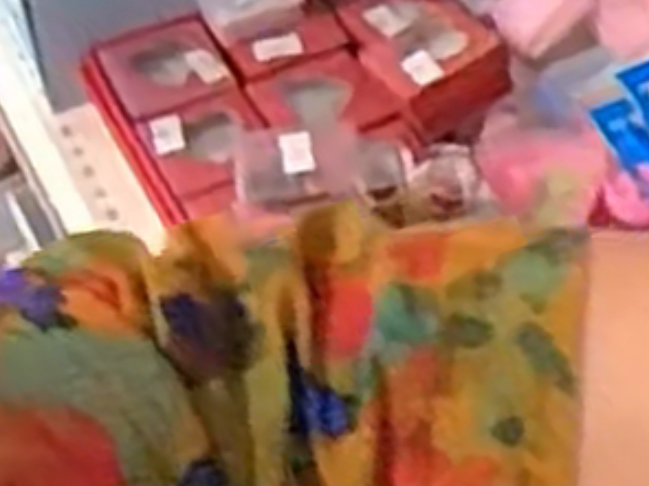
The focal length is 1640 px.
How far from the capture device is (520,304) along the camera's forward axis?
33.1 cm

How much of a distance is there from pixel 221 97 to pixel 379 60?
0.245 ft

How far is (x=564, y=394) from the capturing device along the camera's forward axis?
0.325 metres

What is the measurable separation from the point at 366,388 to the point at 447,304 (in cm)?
2.3

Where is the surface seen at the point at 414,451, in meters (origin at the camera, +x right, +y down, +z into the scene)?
(0.018, 0.041, 0.330)

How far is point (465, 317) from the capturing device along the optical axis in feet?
1.085

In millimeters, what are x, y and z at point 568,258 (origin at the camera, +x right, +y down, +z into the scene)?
(50, 3, 336)

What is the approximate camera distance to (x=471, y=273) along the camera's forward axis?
33.6cm

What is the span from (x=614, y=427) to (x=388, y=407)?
4.5 centimetres

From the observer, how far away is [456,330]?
33.0 cm

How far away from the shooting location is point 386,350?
0.330 m

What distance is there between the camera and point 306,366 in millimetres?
339

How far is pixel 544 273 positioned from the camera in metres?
0.335

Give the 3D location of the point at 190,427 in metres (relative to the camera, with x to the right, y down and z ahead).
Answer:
(-0.025, 0.035, 0.326)

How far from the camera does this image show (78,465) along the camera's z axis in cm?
30.8
